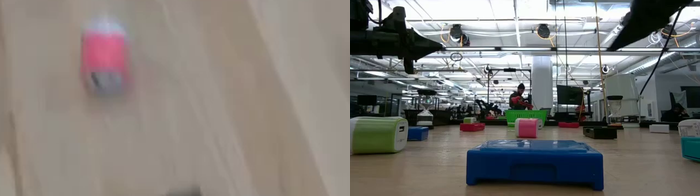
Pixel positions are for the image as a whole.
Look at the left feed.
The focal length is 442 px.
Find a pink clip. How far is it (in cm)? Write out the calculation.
Position in the image: (102, 56)
Endpoints: (102, 18), (106, 95)
Span in pixels = √((106 − 102)² + (95 − 18)²) = 77 px
Real span ≈ 5.1 cm
Depth = focal length × real span / span in pixels = 442 × 5.1 / 77 = 29.3 cm
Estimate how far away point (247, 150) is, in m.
0.294
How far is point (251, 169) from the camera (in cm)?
28.8
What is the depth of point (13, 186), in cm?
25.9
